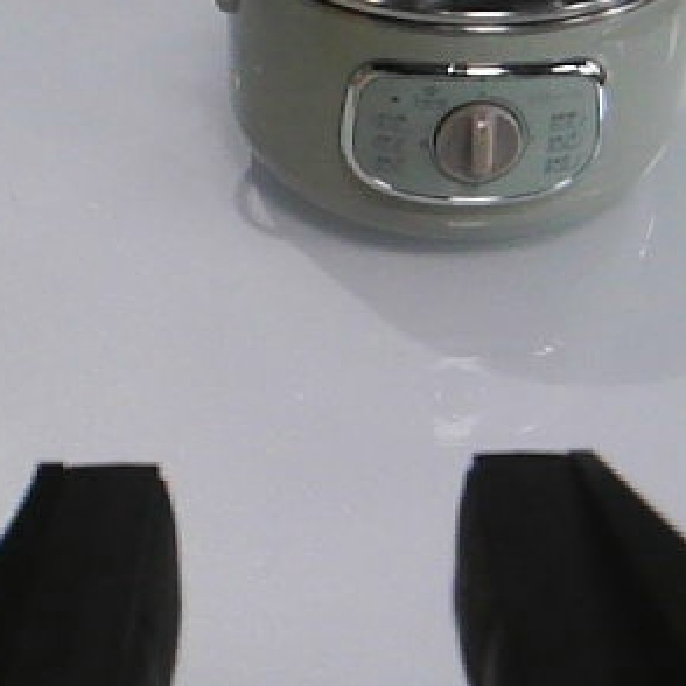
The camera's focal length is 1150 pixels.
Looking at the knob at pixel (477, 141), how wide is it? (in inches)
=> ~1.6in.
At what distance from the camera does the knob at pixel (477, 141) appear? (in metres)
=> ~0.522m.
